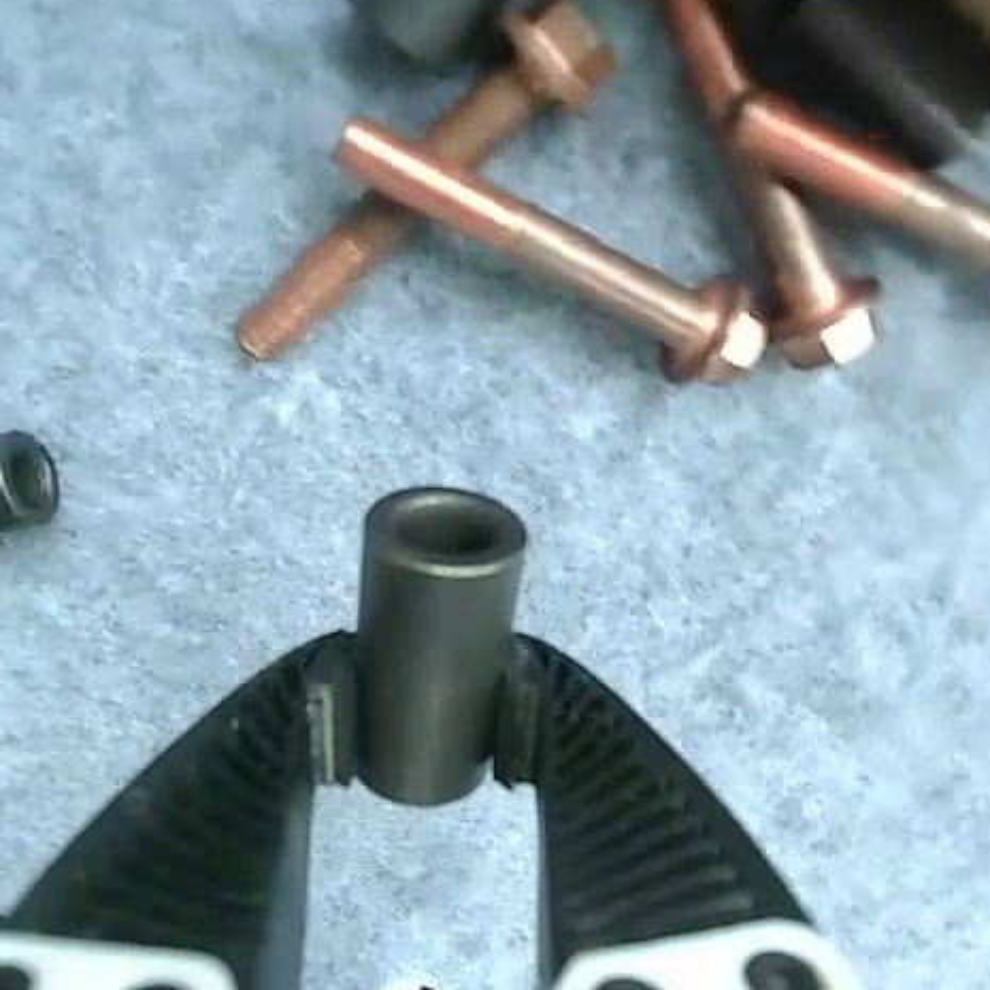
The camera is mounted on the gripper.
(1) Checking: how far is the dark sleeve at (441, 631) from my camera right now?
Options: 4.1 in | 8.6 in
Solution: 4.1 in
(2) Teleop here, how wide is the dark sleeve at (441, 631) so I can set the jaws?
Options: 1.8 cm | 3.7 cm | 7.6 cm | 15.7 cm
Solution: 1.8 cm
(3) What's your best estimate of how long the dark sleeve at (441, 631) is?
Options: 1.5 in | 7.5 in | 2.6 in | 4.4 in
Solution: 1.5 in
